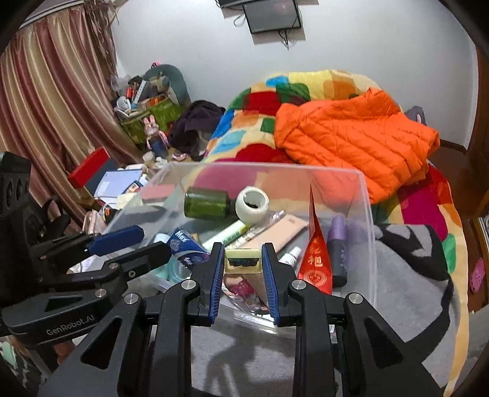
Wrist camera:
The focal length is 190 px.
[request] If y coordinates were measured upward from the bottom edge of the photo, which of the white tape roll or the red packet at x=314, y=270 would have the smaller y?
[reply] The red packet
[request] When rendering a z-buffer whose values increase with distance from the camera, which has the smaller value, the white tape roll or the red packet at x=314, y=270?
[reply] The red packet
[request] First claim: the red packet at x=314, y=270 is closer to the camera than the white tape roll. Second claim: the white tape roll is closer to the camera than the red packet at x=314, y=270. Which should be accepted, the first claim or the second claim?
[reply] The first claim
